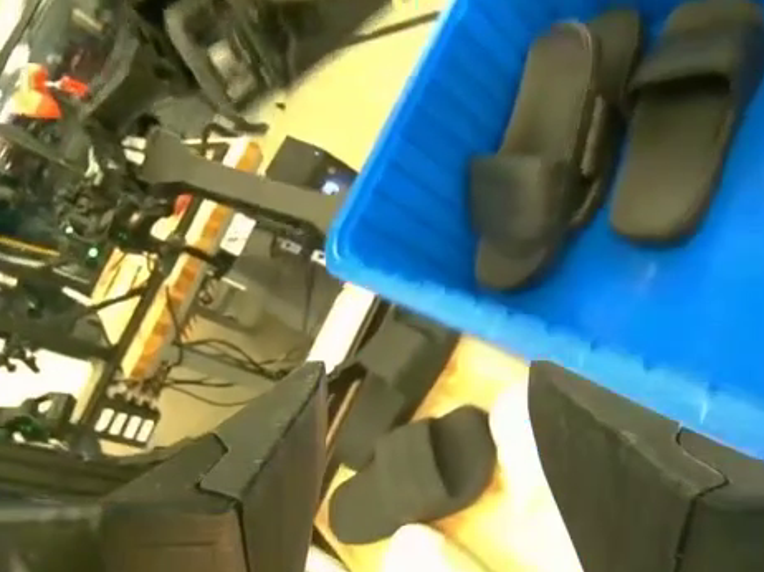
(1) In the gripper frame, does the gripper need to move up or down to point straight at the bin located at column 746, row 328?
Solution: down
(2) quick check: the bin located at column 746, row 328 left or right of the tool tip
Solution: right
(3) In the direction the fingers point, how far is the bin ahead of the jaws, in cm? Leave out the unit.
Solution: 28.2
